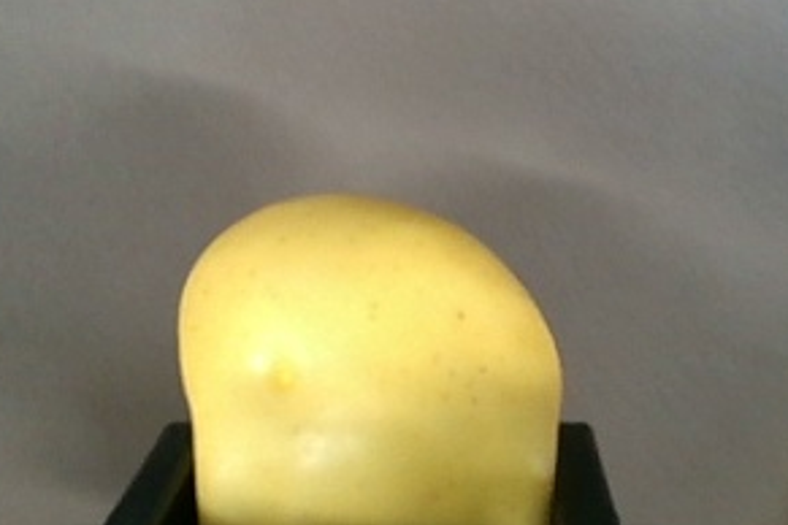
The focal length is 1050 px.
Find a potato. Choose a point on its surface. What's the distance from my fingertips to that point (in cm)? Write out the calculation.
Where the fingertips would meet: pixel (378, 524), depth: about 16.4 cm
Potato: pixel (361, 391), depth: about 13.7 cm
Ahead = object depth - fingertip depth = 13.7 - 16.4 = -2.7 cm
Right of the fingertips: about 0.0 cm
Down from the fingertips: about -2.8 cm
Straight-line distance = sqrt(ahead^2 + right^2 + down^2) = sqrt((-2.7)^2 + 0.0^2 + (-2.8)^2) = 3.9 cm
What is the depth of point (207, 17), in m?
0.203
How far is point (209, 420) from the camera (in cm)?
14.2
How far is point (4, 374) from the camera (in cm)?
21.9
